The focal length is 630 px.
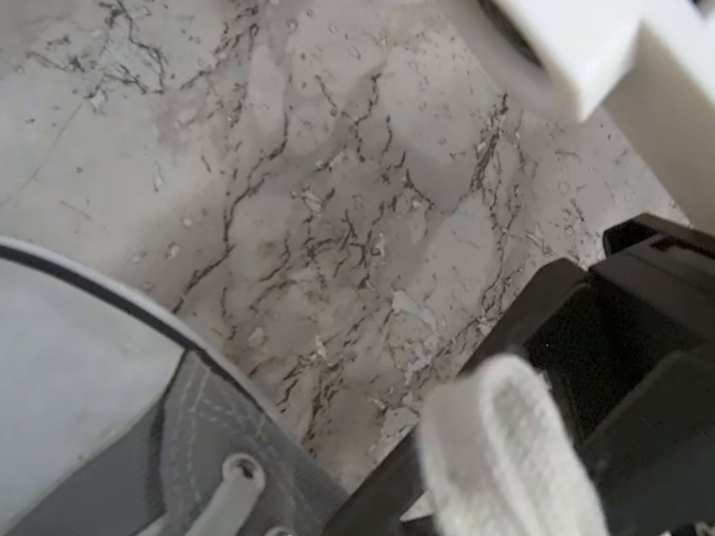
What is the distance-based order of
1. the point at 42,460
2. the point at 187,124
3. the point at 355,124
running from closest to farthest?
the point at 42,460 → the point at 187,124 → the point at 355,124

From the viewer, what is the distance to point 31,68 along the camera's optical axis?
202mm

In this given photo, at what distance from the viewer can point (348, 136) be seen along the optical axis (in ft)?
0.760

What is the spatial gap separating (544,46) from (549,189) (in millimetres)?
196

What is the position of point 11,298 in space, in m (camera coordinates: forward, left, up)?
(0.140, 0.060, -0.006)

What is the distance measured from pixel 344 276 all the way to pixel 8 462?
0.341 ft

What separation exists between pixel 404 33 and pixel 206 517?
7.44 inches

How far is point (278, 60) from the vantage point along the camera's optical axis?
232 mm

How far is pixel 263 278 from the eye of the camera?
203 mm

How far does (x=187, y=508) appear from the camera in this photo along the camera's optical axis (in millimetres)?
133

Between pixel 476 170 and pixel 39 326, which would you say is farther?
pixel 476 170

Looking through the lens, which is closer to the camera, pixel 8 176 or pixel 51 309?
pixel 51 309

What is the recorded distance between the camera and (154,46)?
0.218 m

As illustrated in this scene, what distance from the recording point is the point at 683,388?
8.7 centimetres

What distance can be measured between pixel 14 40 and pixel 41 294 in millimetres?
91

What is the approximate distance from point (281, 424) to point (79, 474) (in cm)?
5.2

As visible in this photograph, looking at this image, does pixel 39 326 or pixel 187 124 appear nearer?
pixel 39 326

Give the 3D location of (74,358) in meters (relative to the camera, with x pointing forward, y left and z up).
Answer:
(0.138, 0.050, -0.016)

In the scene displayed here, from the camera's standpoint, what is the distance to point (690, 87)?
0.080 metres

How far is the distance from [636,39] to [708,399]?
0.160 feet

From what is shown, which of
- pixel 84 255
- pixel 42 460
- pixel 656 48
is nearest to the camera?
pixel 656 48

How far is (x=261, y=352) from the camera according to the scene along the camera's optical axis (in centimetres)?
19.5

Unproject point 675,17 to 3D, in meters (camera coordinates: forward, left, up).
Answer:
(0.075, -0.040, 0.030)
